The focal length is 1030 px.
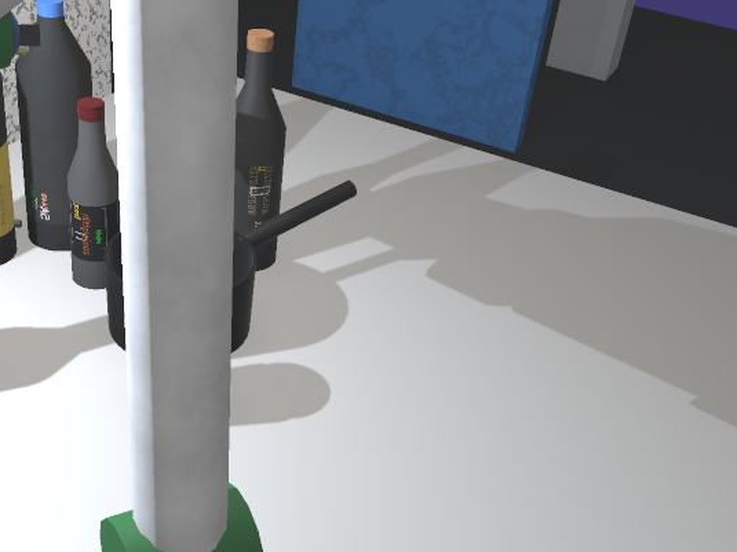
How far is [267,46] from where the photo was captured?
1.189 meters

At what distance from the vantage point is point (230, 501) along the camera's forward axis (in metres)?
0.784

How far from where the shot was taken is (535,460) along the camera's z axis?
1.080 metres

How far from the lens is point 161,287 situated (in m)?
0.632

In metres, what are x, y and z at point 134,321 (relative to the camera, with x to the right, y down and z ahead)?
(-0.150, 0.029, 0.655)

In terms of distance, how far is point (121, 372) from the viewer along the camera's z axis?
44.07 inches

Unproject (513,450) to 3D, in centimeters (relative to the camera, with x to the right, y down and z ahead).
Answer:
(15.2, 18.4, 108.9)

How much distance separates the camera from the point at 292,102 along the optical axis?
1.790 m

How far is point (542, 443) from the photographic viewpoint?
1.104 meters

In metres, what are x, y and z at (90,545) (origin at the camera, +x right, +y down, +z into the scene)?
(-0.249, 0.242, 0.908)

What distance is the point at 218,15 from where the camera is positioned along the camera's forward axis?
563 millimetres

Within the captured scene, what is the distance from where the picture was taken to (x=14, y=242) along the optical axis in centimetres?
128.1
